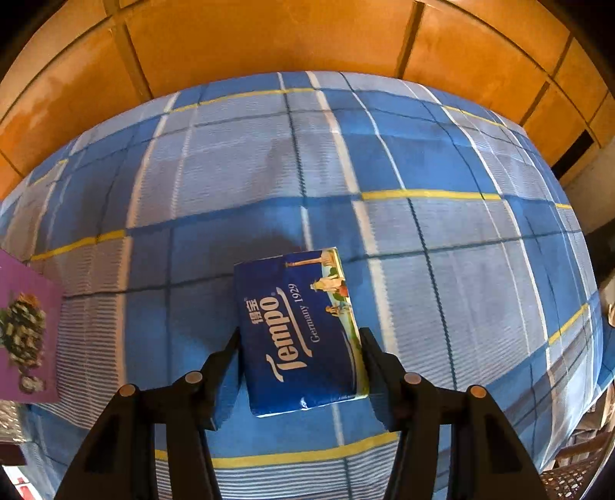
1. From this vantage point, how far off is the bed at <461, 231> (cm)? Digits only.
15.2
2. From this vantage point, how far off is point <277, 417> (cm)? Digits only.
10.8
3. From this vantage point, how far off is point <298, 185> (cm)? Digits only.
15.8
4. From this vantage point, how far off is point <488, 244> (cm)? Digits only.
14.9
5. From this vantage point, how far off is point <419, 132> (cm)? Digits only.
18.9
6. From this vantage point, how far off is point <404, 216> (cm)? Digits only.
15.3
